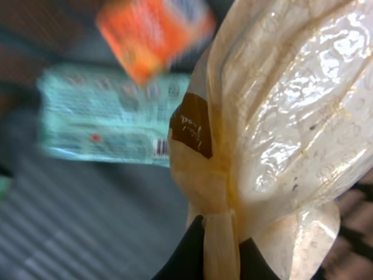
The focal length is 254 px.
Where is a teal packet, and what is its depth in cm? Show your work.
Pixel: (107, 117)
Edge pixels: (106, 162), (114, 69)
Size in the image = √((114 - 106)² + (162 - 69)²) = 93 px
Physical size ≈ 7.7 cm
Distance = focal length × physical size / size in the image = 254 × 7.7 / 93 = 21.0 cm
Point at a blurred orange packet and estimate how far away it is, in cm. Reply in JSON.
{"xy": [154, 31], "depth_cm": 18.7}
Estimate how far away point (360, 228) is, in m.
0.17
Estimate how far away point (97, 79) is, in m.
0.20
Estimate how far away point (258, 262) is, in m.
0.06
